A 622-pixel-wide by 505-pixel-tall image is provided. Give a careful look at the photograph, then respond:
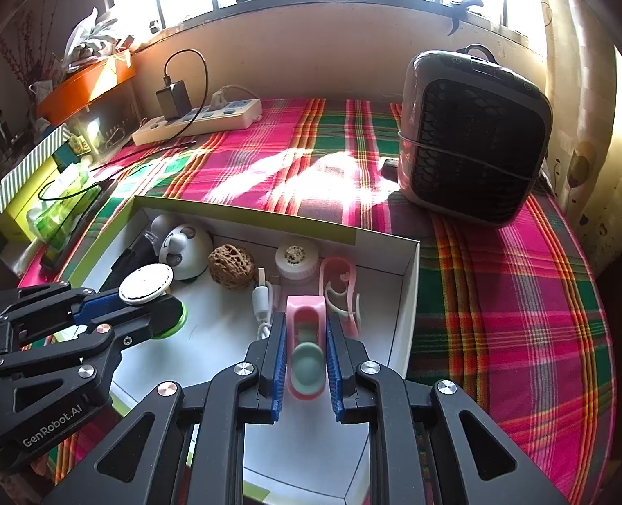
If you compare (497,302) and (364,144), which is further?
(364,144)

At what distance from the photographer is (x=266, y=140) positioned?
29.6cm

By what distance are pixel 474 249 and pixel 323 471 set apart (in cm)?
18.6

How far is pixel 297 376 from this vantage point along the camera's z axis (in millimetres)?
100

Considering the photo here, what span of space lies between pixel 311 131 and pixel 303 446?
1.089 ft

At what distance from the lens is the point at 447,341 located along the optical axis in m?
0.130

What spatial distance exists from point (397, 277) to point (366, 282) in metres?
0.021

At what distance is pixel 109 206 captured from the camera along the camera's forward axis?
0.809ft

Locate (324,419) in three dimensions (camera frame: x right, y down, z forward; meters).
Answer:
(0.008, 0.086, 0.110)

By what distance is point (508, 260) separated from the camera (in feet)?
0.533

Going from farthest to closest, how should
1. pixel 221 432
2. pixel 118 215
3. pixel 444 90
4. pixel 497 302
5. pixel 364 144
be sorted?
pixel 364 144
pixel 118 215
pixel 497 302
pixel 444 90
pixel 221 432

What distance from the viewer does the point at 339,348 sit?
89mm

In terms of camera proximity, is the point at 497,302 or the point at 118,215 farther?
the point at 118,215

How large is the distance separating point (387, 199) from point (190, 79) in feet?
1.648

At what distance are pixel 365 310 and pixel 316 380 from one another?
60mm

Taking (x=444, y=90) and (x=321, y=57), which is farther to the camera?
(x=321, y=57)

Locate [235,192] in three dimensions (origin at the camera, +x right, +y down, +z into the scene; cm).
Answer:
(-7.2, -5.7, 22.9)

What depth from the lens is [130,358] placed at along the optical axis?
13.0 cm

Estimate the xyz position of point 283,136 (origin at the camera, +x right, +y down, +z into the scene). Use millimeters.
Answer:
(-35, -150, 300)

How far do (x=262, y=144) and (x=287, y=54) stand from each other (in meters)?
0.244

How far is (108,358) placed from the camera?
0.069 meters

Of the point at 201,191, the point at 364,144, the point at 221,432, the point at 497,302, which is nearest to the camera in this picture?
the point at 221,432

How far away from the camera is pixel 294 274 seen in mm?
147
